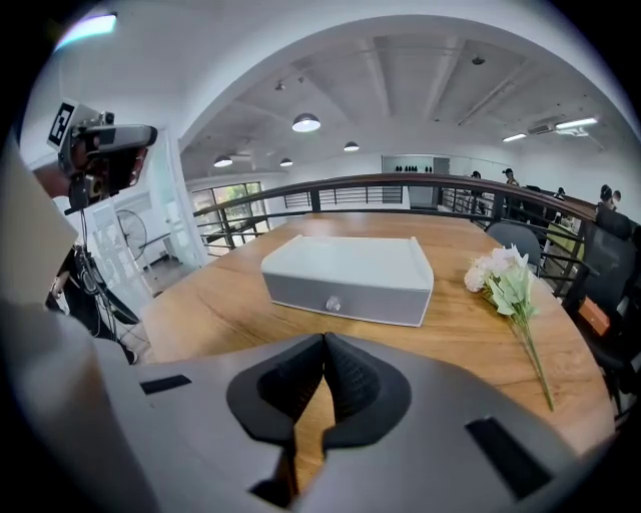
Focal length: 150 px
Q: how far away is the surface at (306, 280) from the surface at (425, 262)
Use inches. Answer in JSON.
A: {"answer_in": 6.7}
Q: What's the camera's distance to the surface at (203, 150), in inches? Answer in JSON.
A: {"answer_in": 136.2}
Q: Find the depth of the surface at (419, 252). Use inches. Answer in JSON.
A: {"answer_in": 8.4}
Q: Estimate the distance between the camera and the surface at (443, 287). Use inches. Answer in JSON.
A: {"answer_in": 10.0}
Q: Verify: the surface at (425, 262) has smaller depth from the camera than the surface at (203, 200). Answer in JSON.
A: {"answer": true}
Q: How far apart are the surface at (443, 287) and the surface at (207, 355) in real space, point to point, in inches? Answer in JSON.
A: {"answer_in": 17.0}
Q: Is the surface at (306, 280) more distant from the camera than 5 inches? Answer in JSON.
A: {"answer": true}
Q: Based on this photo, what's the distance between the surface at (419, 252) and the surface at (203, 200), in inches? Answer in JSON.
A: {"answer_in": 258.2}
